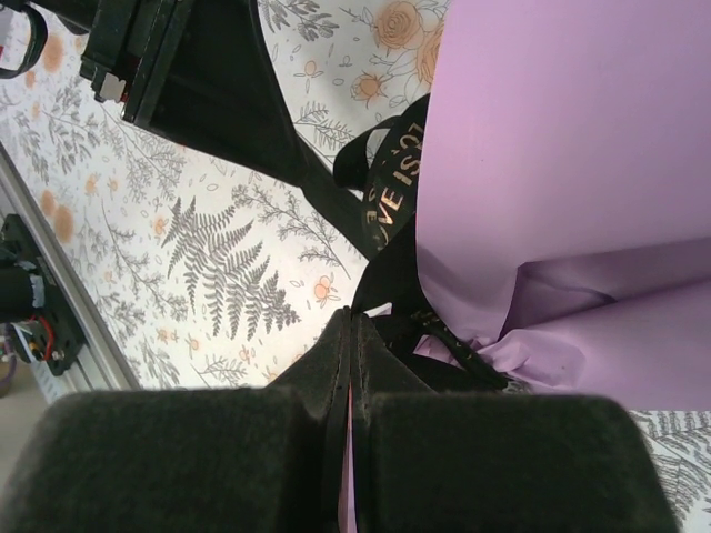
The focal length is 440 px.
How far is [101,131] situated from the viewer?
16.56 inches

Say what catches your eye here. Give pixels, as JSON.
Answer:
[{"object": "paper", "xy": [556, 144]}, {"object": "ribbon", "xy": [383, 201]}]

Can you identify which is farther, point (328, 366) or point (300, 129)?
point (300, 129)

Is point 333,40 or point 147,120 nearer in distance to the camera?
point 147,120

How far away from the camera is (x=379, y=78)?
266 mm

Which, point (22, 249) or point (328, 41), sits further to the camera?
point (22, 249)

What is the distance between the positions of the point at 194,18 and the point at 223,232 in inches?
7.51

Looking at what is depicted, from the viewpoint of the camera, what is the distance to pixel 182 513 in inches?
1.14

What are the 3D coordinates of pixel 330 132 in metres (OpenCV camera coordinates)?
(-0.018, -0.087, 0.286)

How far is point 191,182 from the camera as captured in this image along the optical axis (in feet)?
1.17

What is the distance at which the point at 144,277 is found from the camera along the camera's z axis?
396 millimetres

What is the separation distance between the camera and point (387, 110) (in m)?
0.27

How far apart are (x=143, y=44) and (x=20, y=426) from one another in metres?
0.58

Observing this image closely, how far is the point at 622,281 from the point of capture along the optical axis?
195 millimetres

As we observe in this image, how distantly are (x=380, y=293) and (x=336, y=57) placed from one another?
18.5 cm

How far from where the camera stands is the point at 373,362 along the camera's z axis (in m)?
0.10

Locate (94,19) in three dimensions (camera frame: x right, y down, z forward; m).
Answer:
(-0.093, -0.087, 0.153)

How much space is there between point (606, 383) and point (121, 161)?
421 mm
